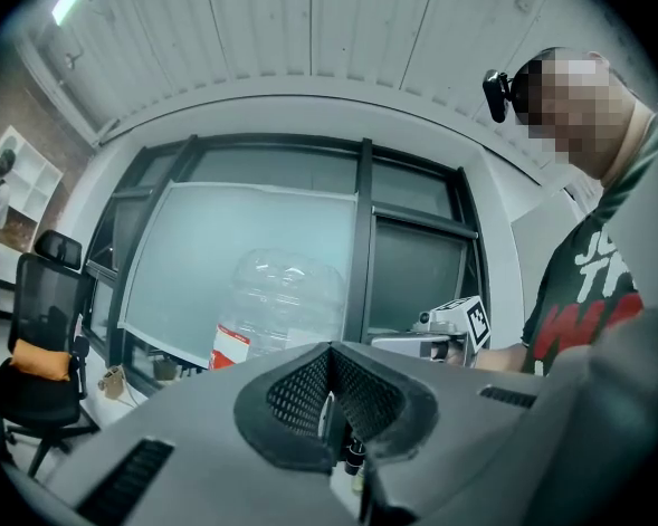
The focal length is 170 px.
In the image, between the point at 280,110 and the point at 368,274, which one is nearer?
the point at 368,274

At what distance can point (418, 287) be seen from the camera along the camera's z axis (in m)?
1.034

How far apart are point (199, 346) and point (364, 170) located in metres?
1.577

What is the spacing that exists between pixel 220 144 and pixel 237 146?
0.571 feet

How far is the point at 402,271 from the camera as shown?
1.052 m

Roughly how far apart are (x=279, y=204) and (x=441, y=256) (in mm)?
1200

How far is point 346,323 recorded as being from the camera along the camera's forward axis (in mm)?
792

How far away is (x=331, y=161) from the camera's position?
130.2 centimetres

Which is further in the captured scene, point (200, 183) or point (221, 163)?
point (221, 163)

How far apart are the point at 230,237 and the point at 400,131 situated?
4.876 feet

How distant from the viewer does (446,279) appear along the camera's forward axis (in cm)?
106.3

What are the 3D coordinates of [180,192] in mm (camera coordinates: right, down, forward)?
(-1242, -595, 1074)

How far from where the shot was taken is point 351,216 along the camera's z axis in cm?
107.8

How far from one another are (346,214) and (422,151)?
0.957 m

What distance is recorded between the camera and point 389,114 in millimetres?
971

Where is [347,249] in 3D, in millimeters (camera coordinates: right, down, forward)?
(115, -81, 1009)

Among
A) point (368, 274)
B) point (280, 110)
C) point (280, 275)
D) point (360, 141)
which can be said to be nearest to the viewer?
point (280, 275)

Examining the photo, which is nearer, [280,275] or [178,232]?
[280,275]

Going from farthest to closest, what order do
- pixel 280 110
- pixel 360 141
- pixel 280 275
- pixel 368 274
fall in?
pixel 360 141 → pixel 280 110 → pixel 368 274 → pixel 280 275

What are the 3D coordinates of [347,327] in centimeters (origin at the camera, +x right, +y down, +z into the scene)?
(9.3, 31.6, 78.7)

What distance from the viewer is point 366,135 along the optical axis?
1174 millimetres

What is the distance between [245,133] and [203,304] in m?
1.476

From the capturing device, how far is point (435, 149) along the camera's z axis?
1141 mm
